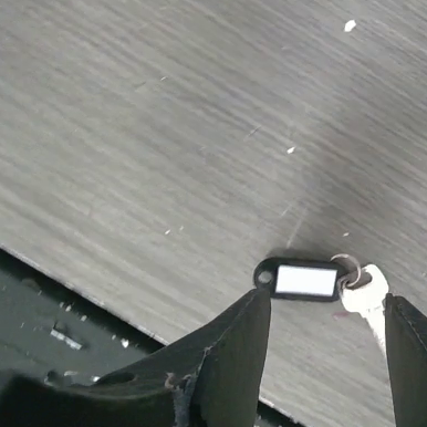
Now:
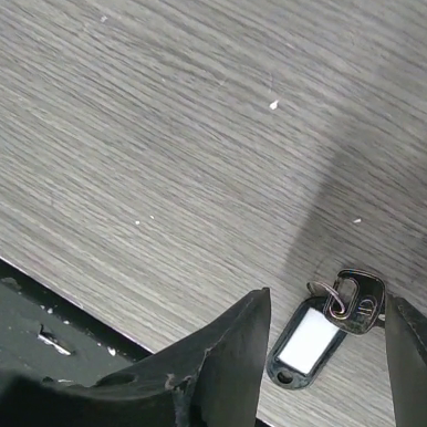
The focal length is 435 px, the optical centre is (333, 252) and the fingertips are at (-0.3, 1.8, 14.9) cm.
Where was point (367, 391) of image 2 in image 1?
[345, 365]
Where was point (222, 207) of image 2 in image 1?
[243, 222]
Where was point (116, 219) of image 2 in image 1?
[149, 229]
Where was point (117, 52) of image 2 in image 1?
[171, 102]
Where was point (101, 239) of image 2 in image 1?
[131, 245]
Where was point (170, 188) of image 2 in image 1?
[201, 206]
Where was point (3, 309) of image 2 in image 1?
[19, 307]
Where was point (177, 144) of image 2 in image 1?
[211, 172]
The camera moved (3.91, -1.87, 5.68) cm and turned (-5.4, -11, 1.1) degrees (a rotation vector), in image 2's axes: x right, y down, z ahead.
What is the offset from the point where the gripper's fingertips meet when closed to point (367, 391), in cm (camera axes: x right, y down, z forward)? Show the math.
Match in image 1: (345, 365)
Lens distortion: small
Corrected for the turn = (345, 365) rotated by (5.4, 11, -1.1) degrees = (431, 323)
Shift in y = 323 - 391 = -68 px
Pixels from centre = 323 - 252 = 71 px
Depth = (focal length * move down - pixels from centre * move ahead) / shift = (435 * (-1.87) - 71 * 5.68) / (-68) = (-813.45 - 403.28) / (-68) = -1216.73 / (-68) = 17.9 cm
Right of the camera = (x - centre x) * depth / focal length = (367 - 333) * 17.9 / 435 = 1.4 cm
Down from the camera = (y - centre y) * depth / focal length = (391 - 252) * 17.9 / 435 = 5.7 cm
Offset = (right, down, depth) - fingertips = (1.4, 5.7, 17.9) - (-0.3, 1.8, 14.9) = (1.7, 3.9, 3.0) cm
Is that point where the fingertips would close? no
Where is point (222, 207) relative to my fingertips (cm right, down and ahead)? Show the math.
Match in image 1: (243, 222)
Lens distortion: small
Corrected for the turn = (243, 222) rotated by (5.4, 11, -1.1) degrees = (326, 182)
Shift in x = 326 - 222 = 104 px
Pixels from centre = 326 - 333 = -7 px
Depth = (focal length * move right - pixels from centre * move ahead) / shift = (435 * 3.91 - (-7) * 5.68) / 104 = (1700.85 - (-39.76)) / 104 = 1740.61 / 104 = 16.7 cm
Right of the camera = (x - centre x) * depth / focal length = (222 - 333) * 16.7 / 435 = -4.3 cm
Down from the camera = (y - centre y) * depth / focal length = (207 - 252) * 16.7 / 435 = -1.7 cm
Offset = (right, down, depth) - fingertips = (-4.3, -1.7, 16.7) - (-0.3, 1.8, 14.9) = (-4.0, -3.5, 1.8) cm
Is that point where the fingertips would close? no
